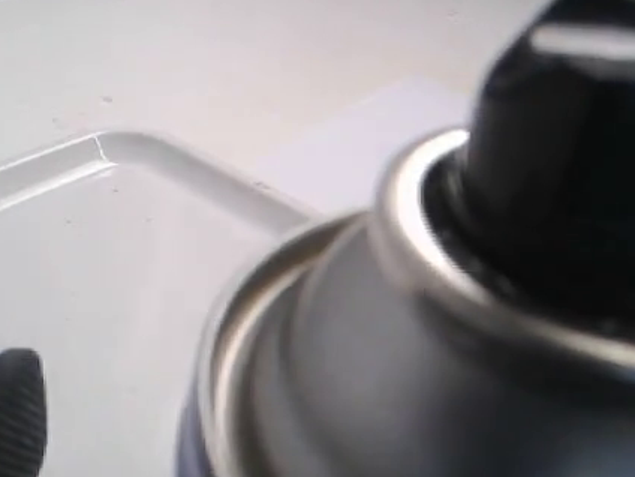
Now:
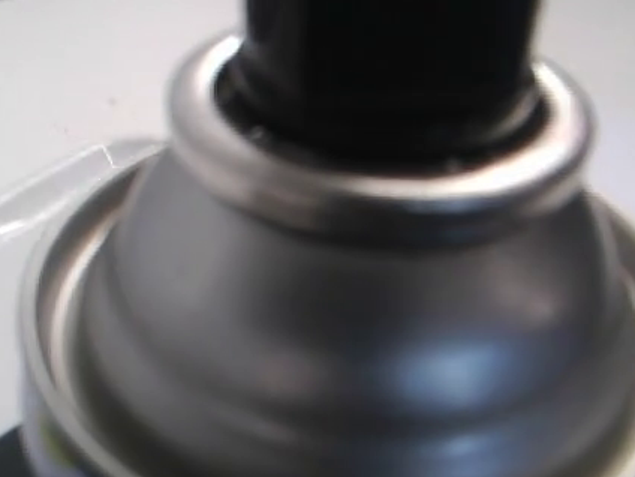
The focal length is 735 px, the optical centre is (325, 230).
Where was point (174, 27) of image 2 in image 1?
[168, 39]
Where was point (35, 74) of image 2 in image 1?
[17, 67]
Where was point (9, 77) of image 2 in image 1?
out of view
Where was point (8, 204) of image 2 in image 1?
out of view
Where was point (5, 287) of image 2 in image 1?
out of view
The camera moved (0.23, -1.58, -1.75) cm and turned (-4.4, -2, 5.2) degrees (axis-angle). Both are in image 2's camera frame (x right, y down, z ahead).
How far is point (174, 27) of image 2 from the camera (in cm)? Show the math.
Same point in image 1: (168, 39)
Lens distortion: small
Without the rotation = (168, 39) rotated by (4.4, 2, -5.2) degrees = (172, -7)
Disparity in y = -7 - 27 = -34 px
Pixels from centre = -7 - 230 = -237 px
Depth = (focal length × move down - pixels from centre × move ahead) / disparity = (735 × (-1.58) - (-237) × (-1.75)) / (-34) = (-1161.3 - 414.75) / (-34) = -1576.05 / (-34) = 46.4 cm
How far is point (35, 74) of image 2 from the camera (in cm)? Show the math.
Same point in image 1: (17, 67)
Lens distortion: small
Without the rotation = (17, 67) rotated by (4.4, 2, -5.2) degrees = (25, 37)
Disparity in y = 37 - 74 = -37 px
Pixels from centre = 37 - 230 = -193 px
Depth = (focal length × move down - pixels from centre × move ahead) / disparity = (735 × (-1.58) - (-193) × (-1.75)) / (-37) = (-1161.3 - 337.75) / (-37) = -1499.05 / (-37) = 40.5 cm
